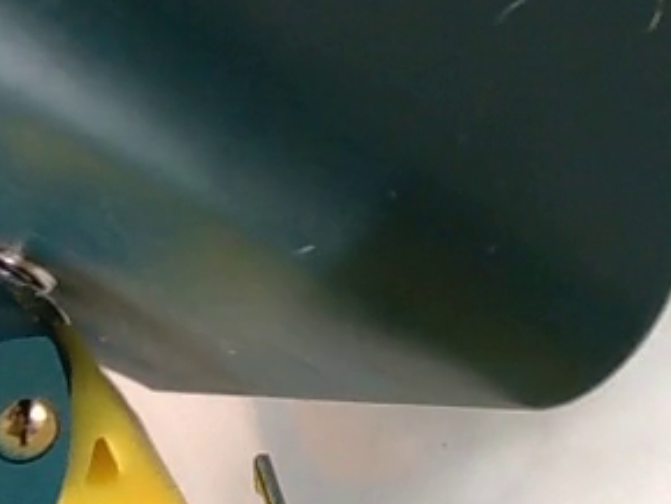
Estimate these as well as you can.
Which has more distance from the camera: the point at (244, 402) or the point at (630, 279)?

The point at (244, 402).

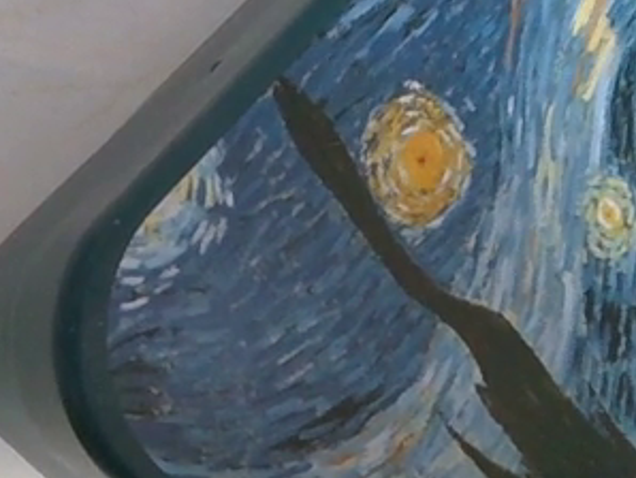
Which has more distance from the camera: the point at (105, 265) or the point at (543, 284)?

The point at (543, 284).

